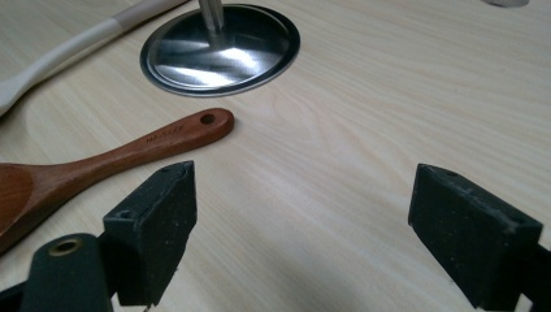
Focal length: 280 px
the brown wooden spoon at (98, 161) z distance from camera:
17.4 centimeters
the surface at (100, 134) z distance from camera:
20.5 centimeters
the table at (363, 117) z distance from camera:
20.3 centimeters
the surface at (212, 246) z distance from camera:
15.3 centimeters
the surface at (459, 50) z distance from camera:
24.4 centimeters
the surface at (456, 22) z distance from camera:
26.9 centimeters
